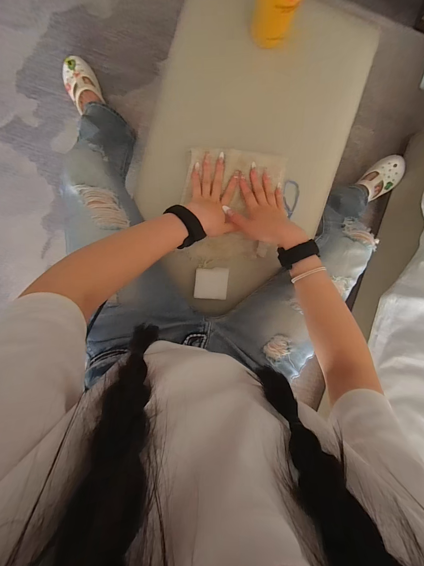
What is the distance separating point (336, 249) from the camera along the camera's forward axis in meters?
0.50

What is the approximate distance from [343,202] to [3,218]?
1.12m

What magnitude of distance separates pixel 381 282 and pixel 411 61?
77.9cm

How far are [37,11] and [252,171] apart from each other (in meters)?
1.00

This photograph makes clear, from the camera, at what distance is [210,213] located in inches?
16.04

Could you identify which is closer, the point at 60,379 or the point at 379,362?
the point at 60,379

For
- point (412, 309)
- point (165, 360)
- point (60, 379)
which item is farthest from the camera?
point (412, 309)

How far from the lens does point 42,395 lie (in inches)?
6.29

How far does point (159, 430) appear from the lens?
18.5cm

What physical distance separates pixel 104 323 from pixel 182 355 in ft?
0.52

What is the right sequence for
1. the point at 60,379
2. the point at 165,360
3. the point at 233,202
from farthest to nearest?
1. the point at 233,202
2. the point at 165,360
3. the point at 60,379

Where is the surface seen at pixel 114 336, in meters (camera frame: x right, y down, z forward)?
(-0.157, 0.085, 0.402)

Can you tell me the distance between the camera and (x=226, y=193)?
46.4cm

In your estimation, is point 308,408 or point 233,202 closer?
point 308,408

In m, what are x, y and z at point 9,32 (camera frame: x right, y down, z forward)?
(-0.654, -0.811, 0.812)

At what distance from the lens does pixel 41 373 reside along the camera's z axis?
0.16 meters

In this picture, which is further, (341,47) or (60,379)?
(341,47)

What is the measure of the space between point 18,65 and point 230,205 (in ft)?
3.15

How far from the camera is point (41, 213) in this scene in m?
0.87

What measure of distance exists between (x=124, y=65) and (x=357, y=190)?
883mm

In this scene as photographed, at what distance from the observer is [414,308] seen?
607 mm

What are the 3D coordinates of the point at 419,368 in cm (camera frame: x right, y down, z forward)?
(47.9, 19.7, 57.8)

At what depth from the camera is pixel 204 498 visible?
14.7 cm
